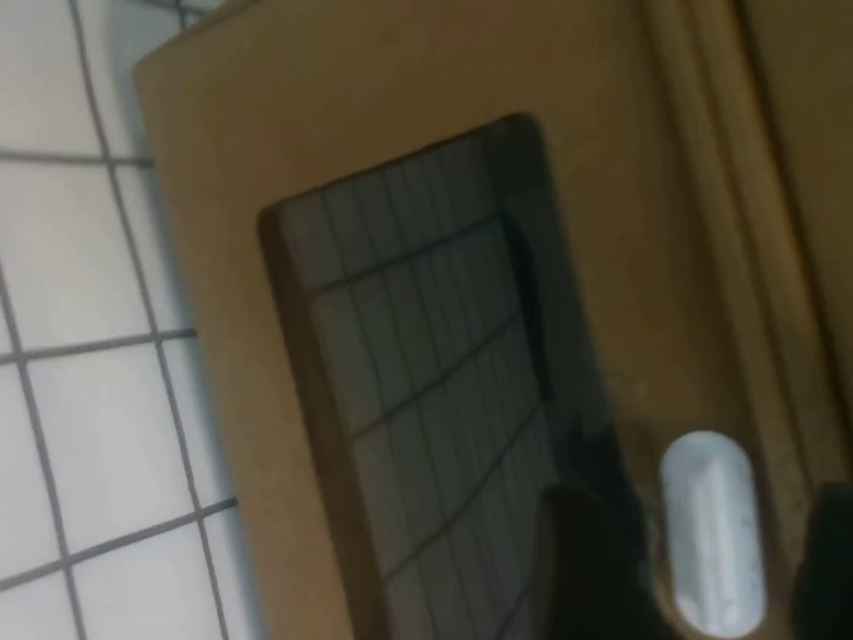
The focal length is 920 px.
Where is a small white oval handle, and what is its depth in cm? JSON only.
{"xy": [710, 526], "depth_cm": 17.0}
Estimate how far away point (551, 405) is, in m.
0.198
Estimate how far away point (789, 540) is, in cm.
16.6
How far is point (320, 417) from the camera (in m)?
0.225
